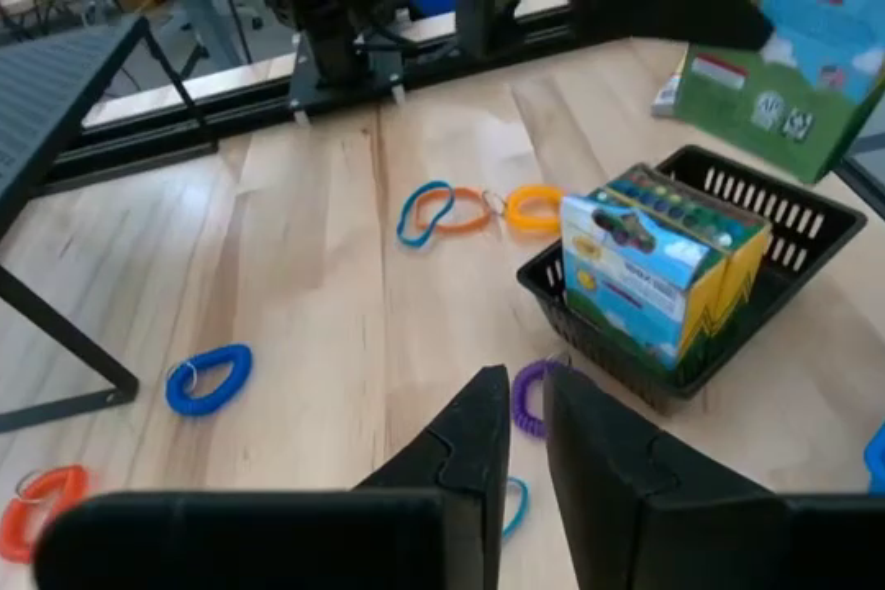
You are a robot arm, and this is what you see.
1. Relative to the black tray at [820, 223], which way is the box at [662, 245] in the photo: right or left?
Left.
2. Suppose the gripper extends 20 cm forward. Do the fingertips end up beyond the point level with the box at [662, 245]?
Yes.
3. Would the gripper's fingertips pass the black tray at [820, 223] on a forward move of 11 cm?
No.
